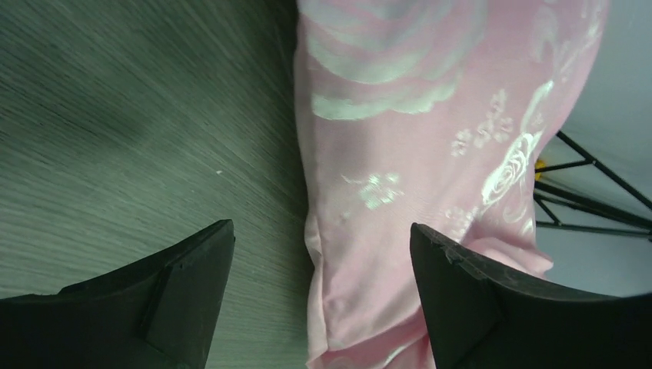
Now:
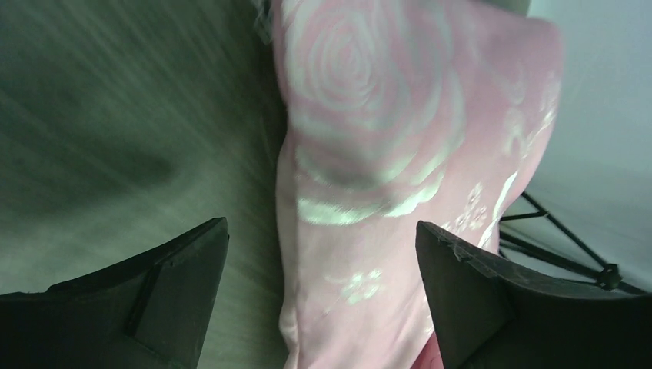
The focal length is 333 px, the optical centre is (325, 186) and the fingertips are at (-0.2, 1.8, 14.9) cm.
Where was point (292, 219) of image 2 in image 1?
[308, 120]
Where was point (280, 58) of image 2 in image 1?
out of view
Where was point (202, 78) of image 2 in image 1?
out of view
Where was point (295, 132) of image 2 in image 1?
[303, 15]
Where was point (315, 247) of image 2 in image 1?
[331, 144]
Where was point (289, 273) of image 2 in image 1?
[309, 178]
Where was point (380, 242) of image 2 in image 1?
[395, 141]
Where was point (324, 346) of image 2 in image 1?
[347, 255]
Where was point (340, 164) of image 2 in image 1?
[350, 52]
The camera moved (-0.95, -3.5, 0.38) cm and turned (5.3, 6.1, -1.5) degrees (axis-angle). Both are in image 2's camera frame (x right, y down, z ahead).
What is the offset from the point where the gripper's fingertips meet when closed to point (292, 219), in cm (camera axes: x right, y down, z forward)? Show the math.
Same point in image 1: (308, 120)
Lens distortion: small
Without the rotation = (308, 120) rotated by (-5.3, -6.1, 1.5) degrees = (274, 150)
Parallax in y = 150 - 219 = -69 px
Pixels from centre = 150 - 186 = -36 px
Depth = (focal length * move down - pixels from centre * move ahead) / parallax = (333 * (-3.5) - (-36) * 0.38) / (-69) = (-1165.5 - (-13.68)) / (-69) = -1151.82 / (-69) = 16.7 cm
Right of the camera = (x - centre x) * depth / focal length = (292 - 325) * 16.7 / 333 = -1.7 cm
Down from the camera = (y - centre y) * depth / focal length = (219 - 186) * 16.7 / 333 = 1.7 cm
From the fingertips = (right, down, depth) - fingertips = (-1.7, 1.7, 16.7) - (-0.2, 1.8, 14.9) = (-1.5, -0.1, 1.8) cm
Between the fingers? maybe
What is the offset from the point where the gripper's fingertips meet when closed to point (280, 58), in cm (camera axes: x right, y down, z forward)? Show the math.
Same point in image 1: out of view, so can't triangulate
Estimated depth ≈ 12.6 cm
Right of the camera = (x - centre x) * depth / focal length = (280 - 325) * 12.6 / 333 = -1.7 cm
Down from the camera = (y - centre y) * depth / focal length = (58 - 186) * 12.6 / 333 = -4.8 cm
From the fingertips = (right, down, depth) - fingertips = (-1.7, -4.8, 12.6) - (-0.2, 1.8, 14.9) = (-1.5, -6.6, -2.3) cm
Between the fingers? no
